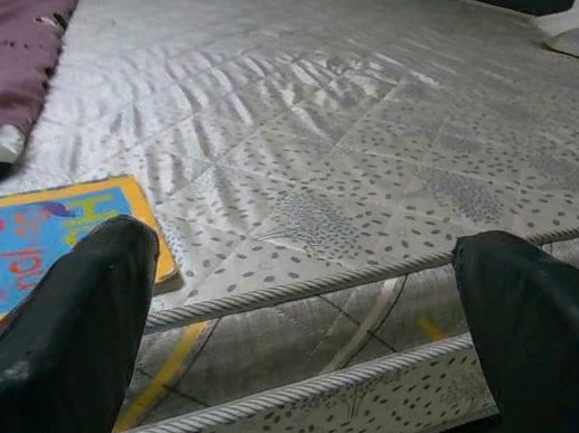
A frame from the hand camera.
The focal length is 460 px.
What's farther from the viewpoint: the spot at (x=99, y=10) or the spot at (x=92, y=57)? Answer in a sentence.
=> As for the spot at (x=99, y=10) and the spot at (x=92, y=57), the farther away is the spot at (x=99, y=10).
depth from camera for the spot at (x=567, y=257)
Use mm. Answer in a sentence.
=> Measured from the camera, the spot at (x=567, y=257) is 402 mm away.
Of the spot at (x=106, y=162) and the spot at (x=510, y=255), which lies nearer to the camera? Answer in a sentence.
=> Comparing the spot at (x=106, y=162) with the spot at (x=510, y=255), the nearer to the camera is the spot at (x=510, y=255).
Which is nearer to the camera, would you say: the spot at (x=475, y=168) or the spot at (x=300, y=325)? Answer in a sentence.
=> When the spot at (x=475, y=168) and the spot at (x=300, y=325) are compared by distance to the camera, the closer is the spot at (x=300, y=325).
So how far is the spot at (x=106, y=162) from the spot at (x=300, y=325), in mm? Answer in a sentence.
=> Taking depth into account, the spot at (x=106, y=162) and the spot at (x=300, y=325) are 286 mm apart.
